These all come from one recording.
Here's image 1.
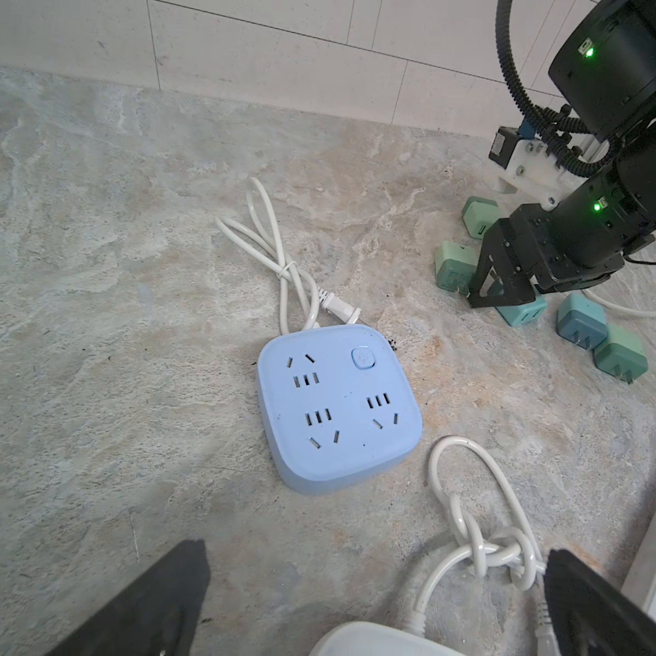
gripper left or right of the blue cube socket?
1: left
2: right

1: left

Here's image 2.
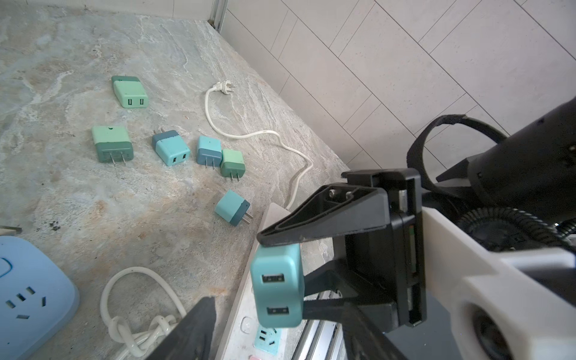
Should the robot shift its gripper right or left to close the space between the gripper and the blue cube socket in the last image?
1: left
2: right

1: left

